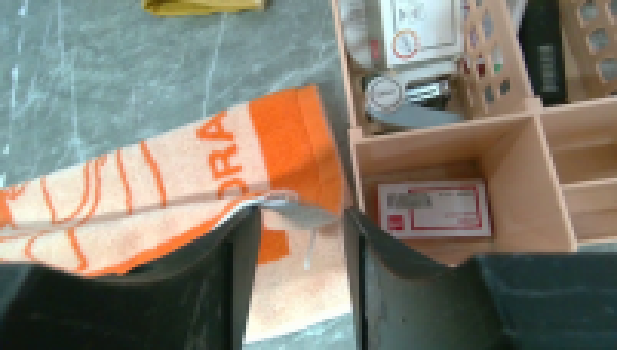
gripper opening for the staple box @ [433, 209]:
1.4 inches
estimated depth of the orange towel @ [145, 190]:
10.0 inches
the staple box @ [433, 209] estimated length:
2.7 inches
